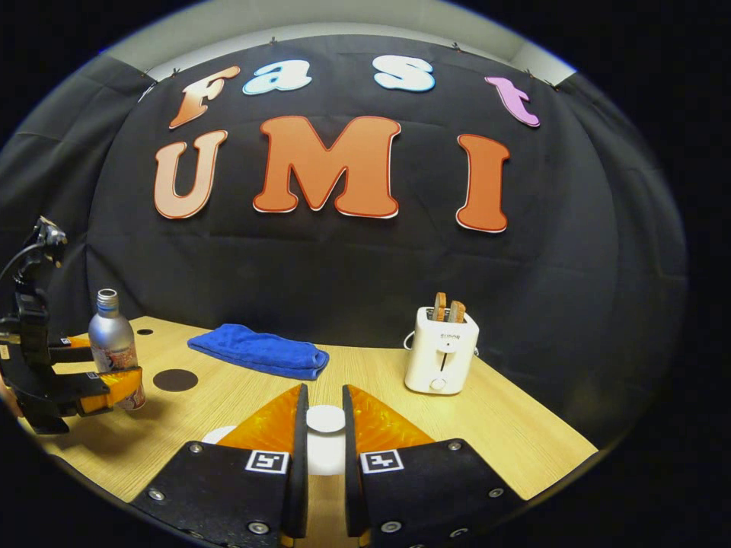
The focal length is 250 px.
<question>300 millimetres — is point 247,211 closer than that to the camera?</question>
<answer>No.</answer>
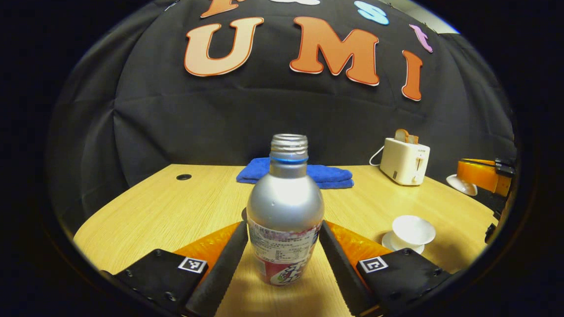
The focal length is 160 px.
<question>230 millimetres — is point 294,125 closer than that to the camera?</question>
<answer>No.</answer>
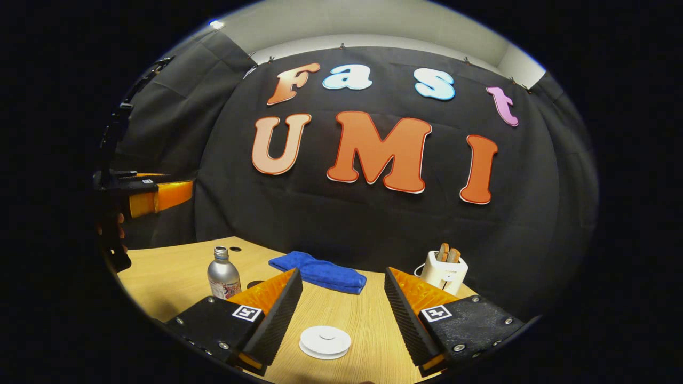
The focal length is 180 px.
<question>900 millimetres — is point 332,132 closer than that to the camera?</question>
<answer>Yes.</answer>
